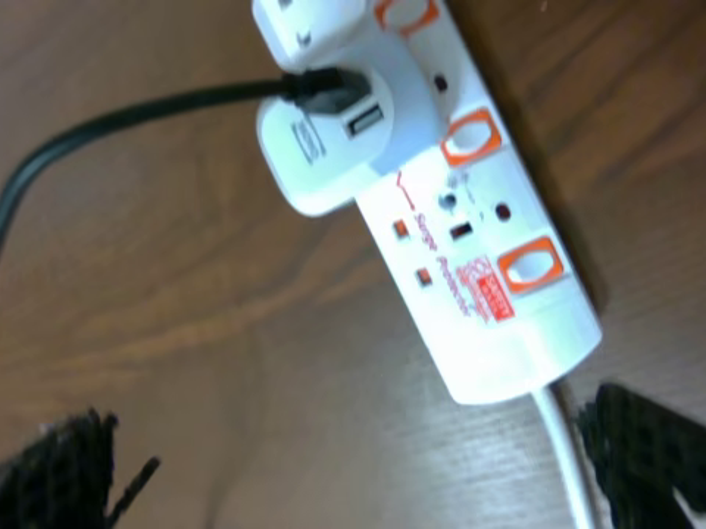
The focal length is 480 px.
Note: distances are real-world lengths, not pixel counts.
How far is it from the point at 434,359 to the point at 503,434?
0.056m

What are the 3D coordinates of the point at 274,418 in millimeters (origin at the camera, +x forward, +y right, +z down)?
(283, -47, 92)

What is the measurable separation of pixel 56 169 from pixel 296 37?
21.4cm

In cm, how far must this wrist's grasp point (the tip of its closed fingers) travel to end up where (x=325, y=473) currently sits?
20.3

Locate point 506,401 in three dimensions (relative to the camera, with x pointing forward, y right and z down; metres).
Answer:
(0.227, 0.072, 0.064)

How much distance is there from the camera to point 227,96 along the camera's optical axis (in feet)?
0.389

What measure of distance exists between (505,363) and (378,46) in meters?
0.131

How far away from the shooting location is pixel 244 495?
0.307 m

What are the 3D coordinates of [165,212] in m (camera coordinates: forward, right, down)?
(0.282, -0.113, -0.031)

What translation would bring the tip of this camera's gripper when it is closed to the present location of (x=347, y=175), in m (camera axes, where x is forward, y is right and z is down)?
(0.081, 0.003, -0.067)

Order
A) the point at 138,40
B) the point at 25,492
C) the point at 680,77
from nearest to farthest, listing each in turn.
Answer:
the point at 25,492
the point at 680,77
the point at 138,40

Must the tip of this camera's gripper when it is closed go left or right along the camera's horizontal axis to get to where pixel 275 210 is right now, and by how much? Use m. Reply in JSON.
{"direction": "left", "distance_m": 0.036}

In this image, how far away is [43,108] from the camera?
0.996 ft

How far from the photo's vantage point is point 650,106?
182 millimetres

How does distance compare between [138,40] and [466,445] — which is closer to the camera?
[466,445]

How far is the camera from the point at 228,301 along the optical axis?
10.92 inches

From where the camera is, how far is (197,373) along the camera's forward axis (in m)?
0.300

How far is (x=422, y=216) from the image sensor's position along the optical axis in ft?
0.648

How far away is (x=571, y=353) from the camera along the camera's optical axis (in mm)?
189

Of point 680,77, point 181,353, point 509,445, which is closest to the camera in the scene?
point 680,77

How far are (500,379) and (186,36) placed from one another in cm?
23.2

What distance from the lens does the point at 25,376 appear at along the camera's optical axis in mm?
380

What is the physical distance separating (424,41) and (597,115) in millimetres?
74

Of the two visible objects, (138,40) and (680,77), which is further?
(138,40)

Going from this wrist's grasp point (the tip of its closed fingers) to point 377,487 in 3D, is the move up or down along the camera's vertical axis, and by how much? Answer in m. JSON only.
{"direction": "down", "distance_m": 0.089}

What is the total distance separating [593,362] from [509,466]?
6.6cm

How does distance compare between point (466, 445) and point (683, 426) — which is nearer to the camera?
point (683, 426)
